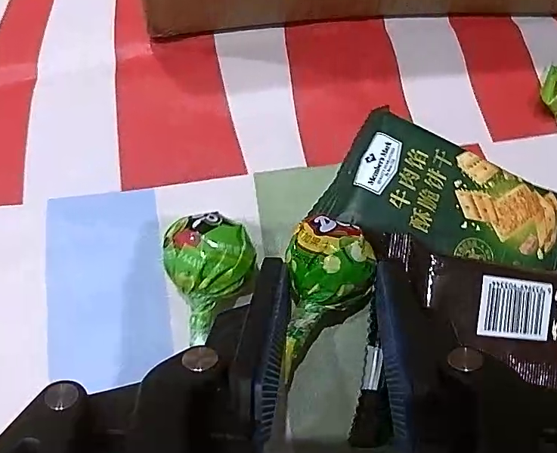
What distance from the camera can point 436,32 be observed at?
0.18 metres

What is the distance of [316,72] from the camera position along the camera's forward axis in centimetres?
16.8

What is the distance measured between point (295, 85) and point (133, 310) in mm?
97

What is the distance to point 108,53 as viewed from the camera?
0.550 ft

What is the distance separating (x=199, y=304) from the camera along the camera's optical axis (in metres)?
0.12

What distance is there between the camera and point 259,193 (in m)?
0.15

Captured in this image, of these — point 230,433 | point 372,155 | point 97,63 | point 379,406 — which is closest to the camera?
point 230,433

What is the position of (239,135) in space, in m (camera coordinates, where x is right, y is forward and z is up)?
(-0.014, 0.157, 0.031)

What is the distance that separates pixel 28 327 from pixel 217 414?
0.09 meters

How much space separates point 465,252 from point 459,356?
0.06 metres

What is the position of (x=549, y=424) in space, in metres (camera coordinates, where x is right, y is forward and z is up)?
(0.044, 0.064, -0.035)

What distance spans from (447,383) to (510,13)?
18.9cm

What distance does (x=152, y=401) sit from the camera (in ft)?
0.23

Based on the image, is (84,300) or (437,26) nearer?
(84,300)

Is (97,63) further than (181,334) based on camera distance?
Yes

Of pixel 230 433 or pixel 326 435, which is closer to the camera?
pixel 230 433

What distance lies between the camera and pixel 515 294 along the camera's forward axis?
0.12 meters

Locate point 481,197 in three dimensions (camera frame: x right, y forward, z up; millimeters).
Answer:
(65, 141, 8)

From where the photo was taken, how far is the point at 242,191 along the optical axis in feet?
0.49

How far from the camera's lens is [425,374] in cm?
7.6

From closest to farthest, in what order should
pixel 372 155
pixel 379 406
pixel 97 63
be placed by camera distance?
pixel 379 406, pixel 372 155, pixel 97 63

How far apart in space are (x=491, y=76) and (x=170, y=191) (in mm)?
137

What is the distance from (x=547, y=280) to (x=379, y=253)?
0.168 ft
